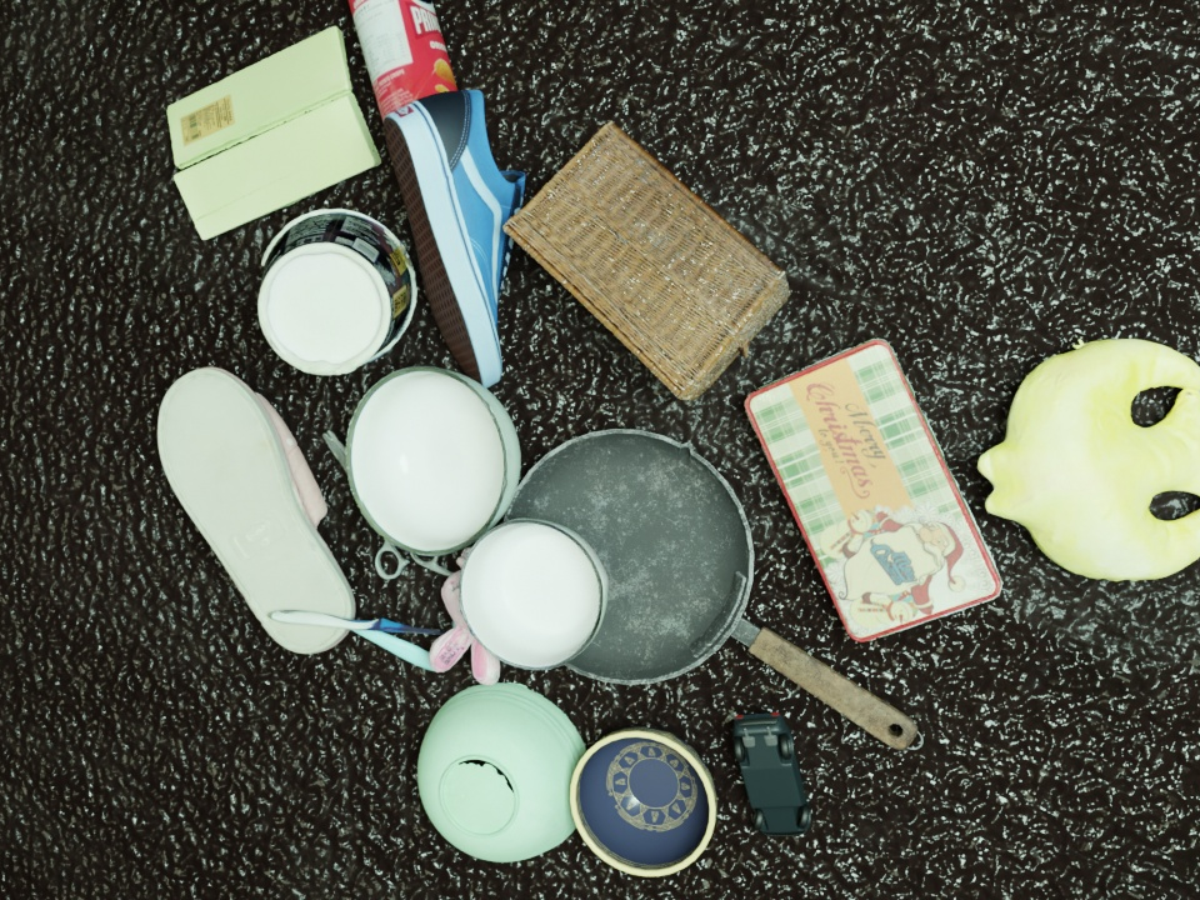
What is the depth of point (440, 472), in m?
0.91
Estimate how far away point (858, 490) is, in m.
0.82
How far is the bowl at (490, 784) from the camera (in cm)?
94.7
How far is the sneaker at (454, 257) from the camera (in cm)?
90.1
